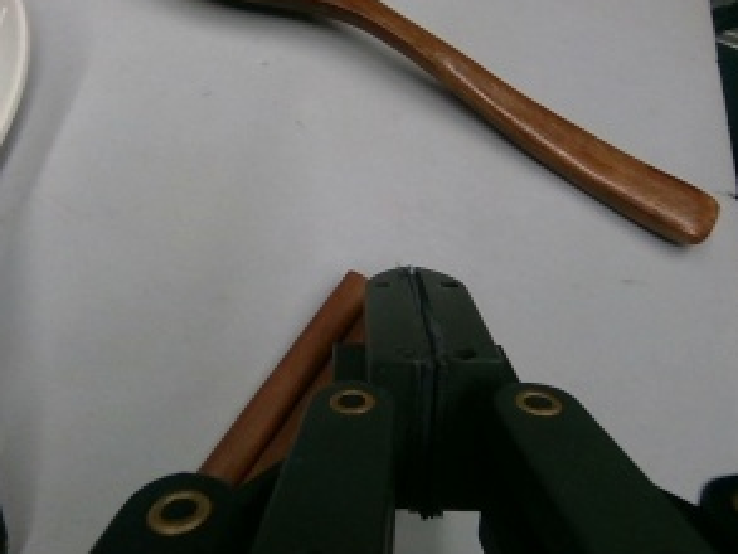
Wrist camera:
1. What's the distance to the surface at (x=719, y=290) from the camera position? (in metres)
About 0.131 metres from the camera.
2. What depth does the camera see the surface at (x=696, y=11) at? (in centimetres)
17.6 centimetres, roughly.
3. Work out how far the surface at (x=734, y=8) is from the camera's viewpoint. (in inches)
39.9 inches from the camera.
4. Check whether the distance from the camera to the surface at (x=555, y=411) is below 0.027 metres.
no
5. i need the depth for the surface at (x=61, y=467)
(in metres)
It's 0.096 metres away.
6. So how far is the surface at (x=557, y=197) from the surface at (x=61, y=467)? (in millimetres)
roughly 122 millimetres
